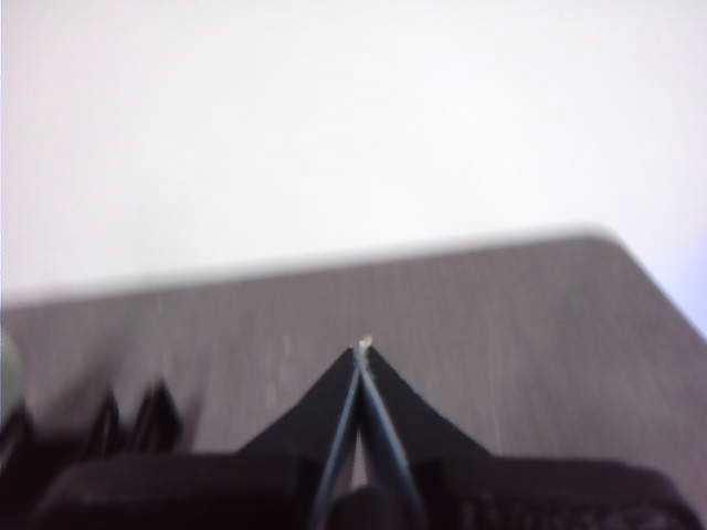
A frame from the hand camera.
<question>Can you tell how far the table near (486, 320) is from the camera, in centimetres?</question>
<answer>70.1</answer>
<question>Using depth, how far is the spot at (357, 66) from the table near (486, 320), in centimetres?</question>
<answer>39.8</answer>
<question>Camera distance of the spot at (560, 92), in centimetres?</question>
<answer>72.8</answer>
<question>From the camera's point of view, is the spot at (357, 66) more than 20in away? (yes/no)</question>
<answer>Yes</answer>
